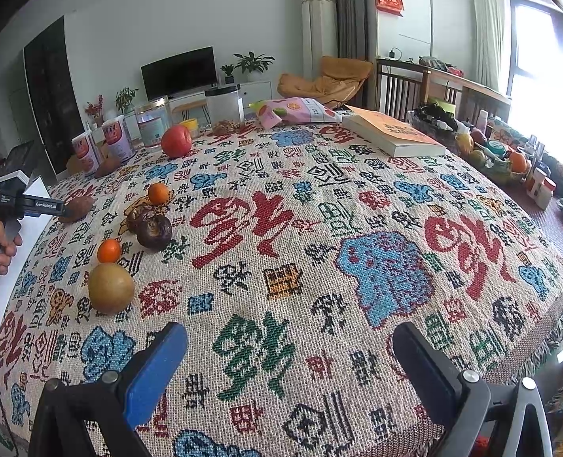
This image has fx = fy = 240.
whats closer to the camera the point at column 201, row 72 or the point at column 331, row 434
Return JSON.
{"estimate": "point at column 331, row 434"}

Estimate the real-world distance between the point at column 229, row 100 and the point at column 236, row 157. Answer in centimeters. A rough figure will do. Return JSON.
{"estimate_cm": 19}

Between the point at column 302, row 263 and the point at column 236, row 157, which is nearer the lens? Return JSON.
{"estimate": "point at column 302, row 263"}

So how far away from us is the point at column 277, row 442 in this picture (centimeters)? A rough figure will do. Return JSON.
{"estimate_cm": 11}

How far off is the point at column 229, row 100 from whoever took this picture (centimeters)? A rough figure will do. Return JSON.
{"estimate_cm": 49}

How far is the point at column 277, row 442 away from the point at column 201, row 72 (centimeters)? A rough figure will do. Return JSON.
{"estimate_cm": 308}

